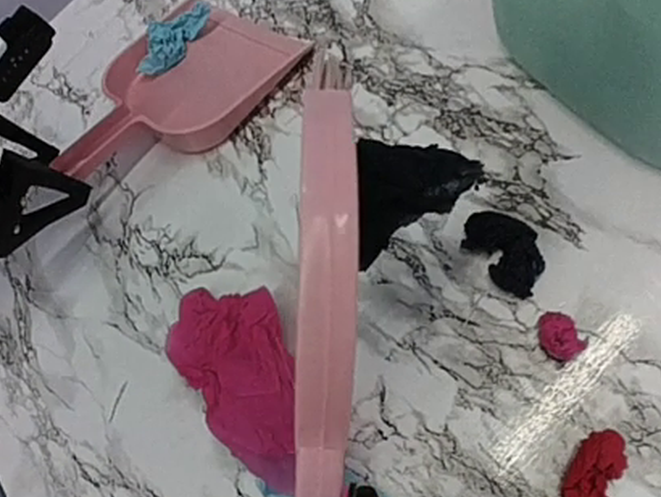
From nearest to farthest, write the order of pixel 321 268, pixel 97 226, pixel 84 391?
pixel 321 268, pixel 84 391, pixel 97 226

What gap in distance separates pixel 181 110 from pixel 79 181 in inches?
3.96

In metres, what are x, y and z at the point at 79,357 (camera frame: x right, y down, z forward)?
(-0.170, 0.075, 0.347)

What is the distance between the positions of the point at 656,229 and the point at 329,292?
0.269 m

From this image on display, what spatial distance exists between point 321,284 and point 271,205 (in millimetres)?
269

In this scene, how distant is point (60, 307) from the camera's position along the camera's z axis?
1.206ft

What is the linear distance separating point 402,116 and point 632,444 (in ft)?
0.782

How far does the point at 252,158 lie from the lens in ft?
1.211

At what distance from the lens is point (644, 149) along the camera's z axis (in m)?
0.281

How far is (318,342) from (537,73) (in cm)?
29.8

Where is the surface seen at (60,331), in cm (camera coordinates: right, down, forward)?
(-19.1, 6.0, 35.9)

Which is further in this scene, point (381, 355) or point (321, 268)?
point (381, 355)

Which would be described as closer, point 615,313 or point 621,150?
point 615,313

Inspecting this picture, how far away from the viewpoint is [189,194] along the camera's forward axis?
37.2 cm

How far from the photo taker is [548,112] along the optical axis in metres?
0.325

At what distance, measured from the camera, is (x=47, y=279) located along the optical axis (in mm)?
380

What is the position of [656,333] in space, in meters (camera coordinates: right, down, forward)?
(0.175, 0.045, 0.260)

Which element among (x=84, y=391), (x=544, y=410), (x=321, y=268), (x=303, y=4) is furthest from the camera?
(x=303, y=4)

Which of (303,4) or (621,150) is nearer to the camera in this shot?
(621,150)

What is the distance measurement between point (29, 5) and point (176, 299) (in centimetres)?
45.9

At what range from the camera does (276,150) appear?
367 millimetres

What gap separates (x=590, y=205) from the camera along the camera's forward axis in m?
0.296

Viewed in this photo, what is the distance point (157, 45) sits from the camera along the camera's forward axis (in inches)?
16.26
